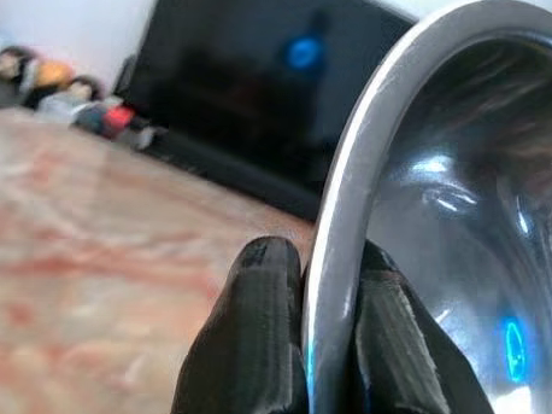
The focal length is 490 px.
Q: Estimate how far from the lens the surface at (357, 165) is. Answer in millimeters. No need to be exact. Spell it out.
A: seventy-eight millimetres
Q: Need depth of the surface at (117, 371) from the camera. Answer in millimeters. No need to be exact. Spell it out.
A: three hundred twenty-seven millimetres
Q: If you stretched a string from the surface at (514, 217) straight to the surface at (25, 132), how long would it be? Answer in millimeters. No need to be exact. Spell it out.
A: seven hundred forty-seven millimetres
